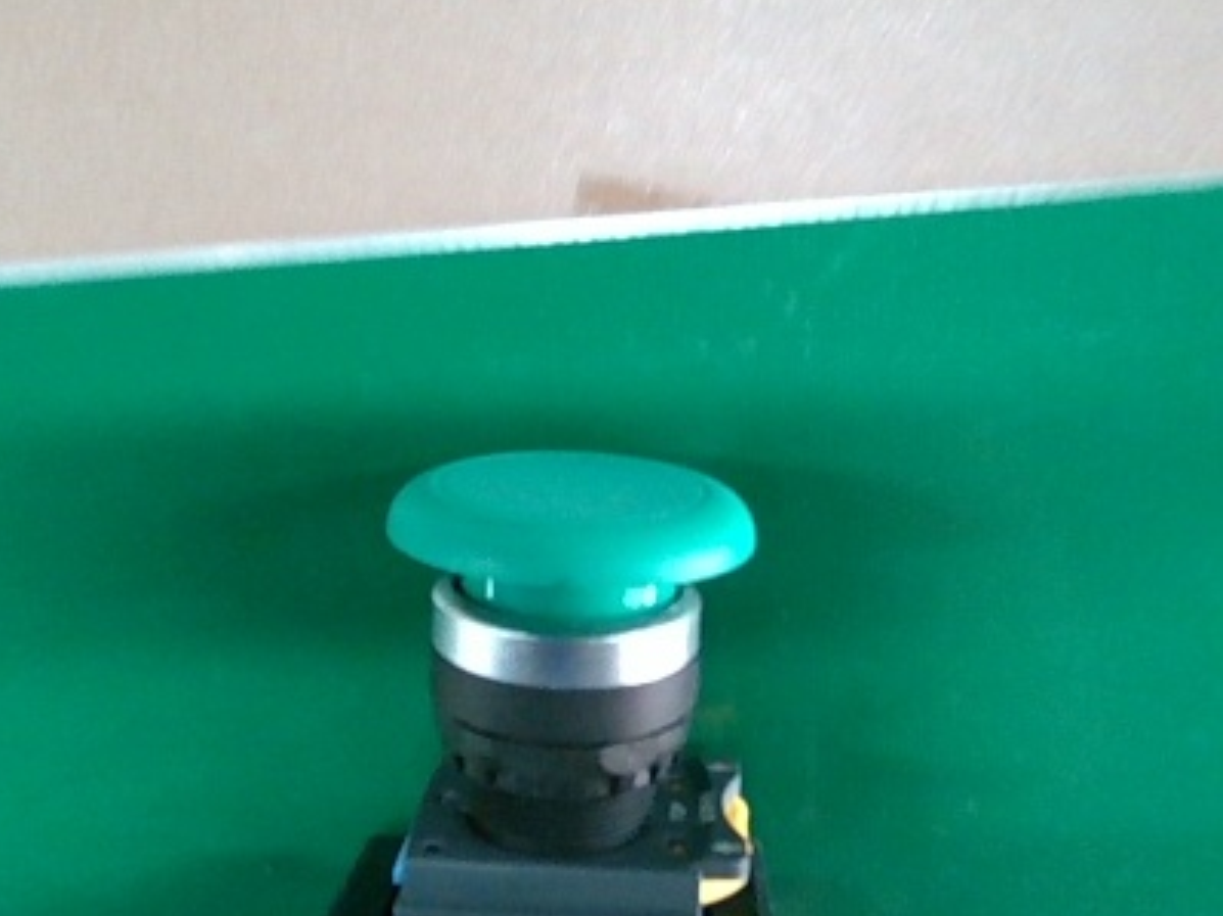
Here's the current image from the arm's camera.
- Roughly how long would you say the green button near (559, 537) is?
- 0.039 meters
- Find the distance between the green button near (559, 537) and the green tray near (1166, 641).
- 0.078 meters
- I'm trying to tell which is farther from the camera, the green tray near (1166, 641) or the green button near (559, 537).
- the green tray
